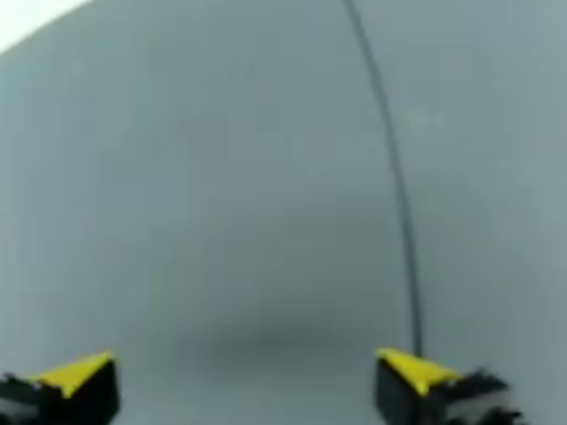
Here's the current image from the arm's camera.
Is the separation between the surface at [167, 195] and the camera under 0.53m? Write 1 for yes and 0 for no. 1
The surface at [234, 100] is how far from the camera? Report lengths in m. 0.234m
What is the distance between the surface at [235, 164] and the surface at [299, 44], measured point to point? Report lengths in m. 0.099m
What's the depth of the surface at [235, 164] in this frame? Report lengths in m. 0.226m
